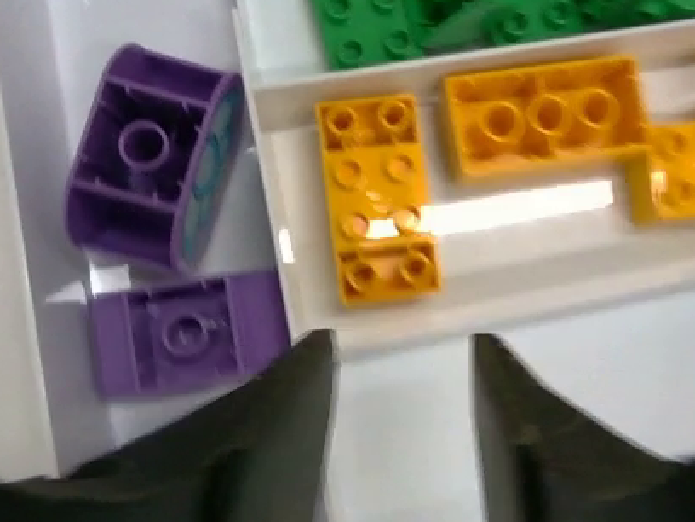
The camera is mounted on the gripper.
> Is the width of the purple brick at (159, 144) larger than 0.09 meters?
Nope.
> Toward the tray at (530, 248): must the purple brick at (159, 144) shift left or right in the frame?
Right.
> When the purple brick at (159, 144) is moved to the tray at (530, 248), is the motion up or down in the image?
Down.
